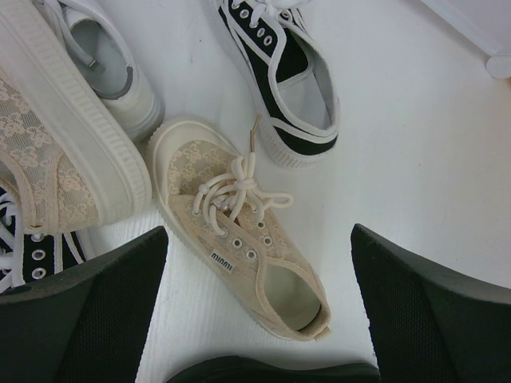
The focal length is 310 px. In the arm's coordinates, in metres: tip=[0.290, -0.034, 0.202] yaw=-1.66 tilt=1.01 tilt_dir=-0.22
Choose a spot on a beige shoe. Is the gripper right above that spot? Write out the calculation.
Beige shoe: at (211, 203)
Going straight down, the gripper lands at: (229, 231)
Error right in the picture ≈ -0.015 m
Error up in the picture ≈ 0.024 m
Picture right, in the arm's axes = (cos(yaw), sin(yaw)) = (cos(-1.66), sin(-1.66)) = (-0.089, -0.996)
Picture up, in the arm's axes = (-sin(yaw), cos(yaw)) = (0.996, -0.089)
Move = error right · picture right + error up · picture up = -0.015 · (-0.089, -0.996) + 0.024 · (0.996, -0.089) = (0.025, 0.013) m
Goal = tip + move = (0.290, -0.034) + (0.025, 0.013) = (0.315, -0.021) m
Length of the move = √(0.025² + 0.013²) = 0.028 m
Lined up (within 0.02 m)? 0.028 ≥ 0.02, so no
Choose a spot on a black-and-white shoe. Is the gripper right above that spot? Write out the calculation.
Black-and-white shoe: at (265, 37)
Going straight down, the gripper lands at: (229, 231)
Error right in the picture ≈ 0.028 m
Error up in the picture ≈ 0.168 m
Picture right, in the arm's axes = (cos(yaw), sin(yaw)) = (cos(-1.66), sin(-1.66)) = (-0.089, -0.996)
Picture up, in the arm's axes = (-sin(yaw), cos(yaw)) = (0.996, -0.089)
Move = error right · picture right + error up · picture up = 0.028 · (-0.089, -0.996) + 0.168 · (0.996, -0.089) = (0.165, -0.043) m
Goal = tip + move = (0.290, -0.034) + (0.165, -0.043) = (0.455, -0.077) m
Length of the move = √(0.165² + (-0.043)²) = 0.171 m
Lined up (within 0.02 m)? 0.171 ≥ 0.02, so no
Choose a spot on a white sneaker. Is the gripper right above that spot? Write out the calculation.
White sneaker: at (82, 27)
Going straight down, the gripper lands at: (229, 231)
Error right in the picture ≈ -0.128 m
Error up in the picture ≈ 0.176 m
Picture right, in the arm's axes = (cos(yaw), sin(yaw)) = (cos(-1.66), sin(-1.66)) = (-0.089, -0.996)
Picture up, in the arm's axes = (-sin(yaw), cos(yaw)) = (0.996, -0.089)
Move = error right · picture right + error up · picture up = -0.128 · (-0.089, -0.996) + 0.176 · (0.996, -0.089) = (0.187, 0.112) m
Goal = tip + move = (0.290, -0.034) + (0.187, 0.112) = (0.477, 0.078) m
Length of the move = √(0.187² + 0.112²) = 0.218 m
Lined up (within 0.02 m)? 0.218 ≥ 0.02, so no
